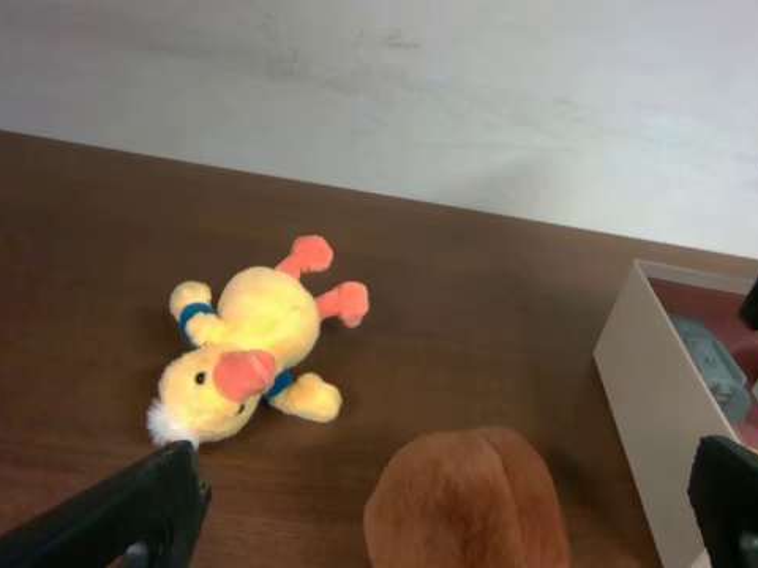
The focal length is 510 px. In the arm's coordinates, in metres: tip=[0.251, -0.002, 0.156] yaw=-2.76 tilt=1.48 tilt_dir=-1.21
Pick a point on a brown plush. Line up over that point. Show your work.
Brown plush: pixel (460, 511)
Going straight down, the gripper lands: below the image
Offset right in the image ≈ 0.021 m
Offset up in the image ≈ 0.053 m
Image right, in the arm's axes = (cos(yaw), sin(yaw)) = (cos(-2.76), sin(-2.76)) = (-0.928, -0.372)
Image up, in the arm's axes = (-sin(yaw), cos(yaw)) = (0.372, -0.928)
Move = offset right * image right + offset up * image up = 0.021 * (-0.928, -0.372) + 0.053 * (0.372, -0.928) = (0.000, -0.057) m
Goal = tip + move = (0.251, -0.002) + (0.000, -0.057) = (0.251, -0.059) m
Distance to move = sqrt(0.000^2 + (-0.057)^2) = 0.057 m
Lined up already (within 0.02 m)? 0.057 >= 0.02, so no
